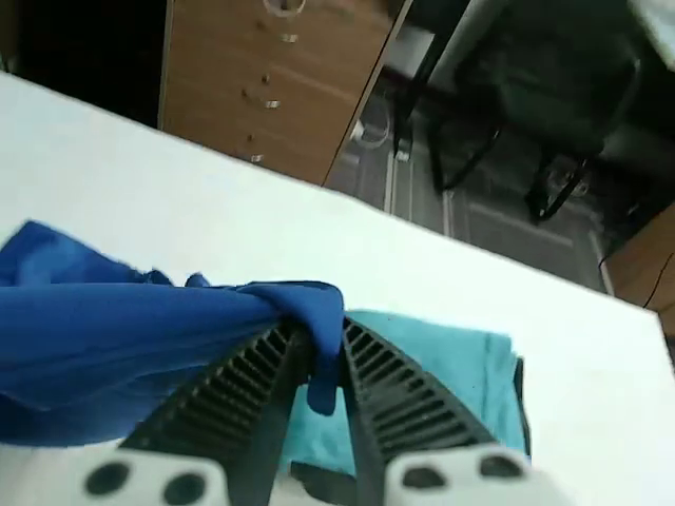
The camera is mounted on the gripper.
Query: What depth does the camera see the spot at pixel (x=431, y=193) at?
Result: ~1738 mm
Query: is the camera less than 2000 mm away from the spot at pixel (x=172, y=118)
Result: Yes
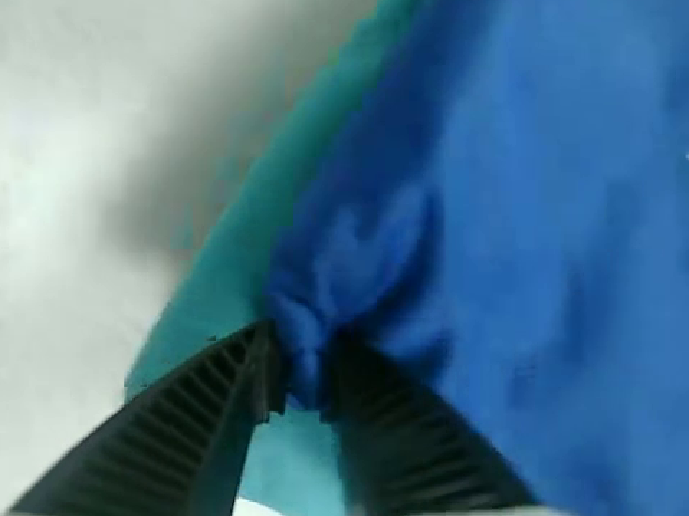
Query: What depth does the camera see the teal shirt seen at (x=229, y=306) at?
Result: ~139 mm
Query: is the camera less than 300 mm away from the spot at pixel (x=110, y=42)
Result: Yes
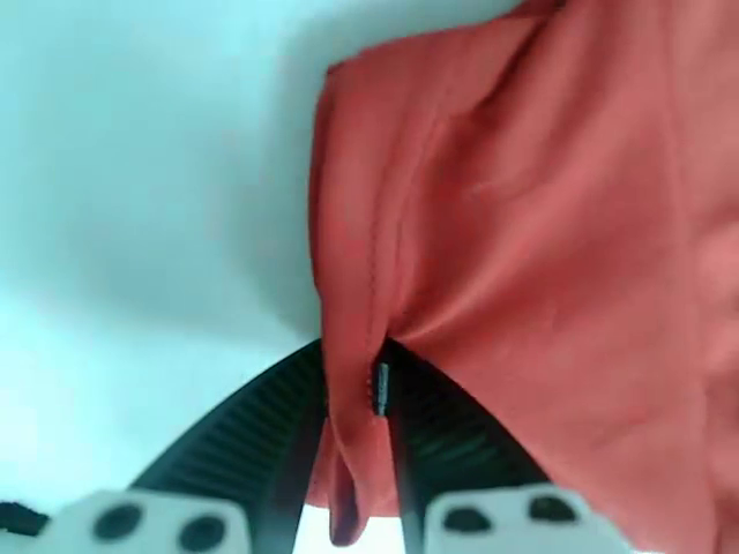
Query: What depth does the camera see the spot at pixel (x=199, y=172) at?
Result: ~119 mm
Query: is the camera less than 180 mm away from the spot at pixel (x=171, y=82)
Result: Yes
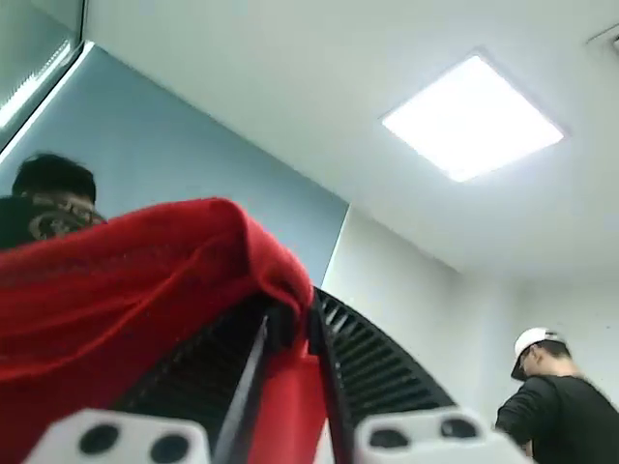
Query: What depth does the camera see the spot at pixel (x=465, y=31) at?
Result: ~1567 mm
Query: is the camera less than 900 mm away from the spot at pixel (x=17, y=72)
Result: No
